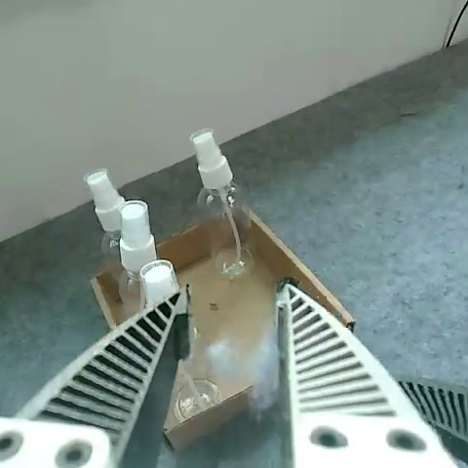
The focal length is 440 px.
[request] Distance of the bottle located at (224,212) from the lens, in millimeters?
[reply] 345 millimeters
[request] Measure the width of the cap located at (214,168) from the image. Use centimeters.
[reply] 1.7 centimeters
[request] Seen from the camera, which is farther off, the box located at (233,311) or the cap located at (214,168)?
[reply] the box
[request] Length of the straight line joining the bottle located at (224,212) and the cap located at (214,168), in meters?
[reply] 0.043 meters
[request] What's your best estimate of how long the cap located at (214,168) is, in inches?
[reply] 1.8 inches
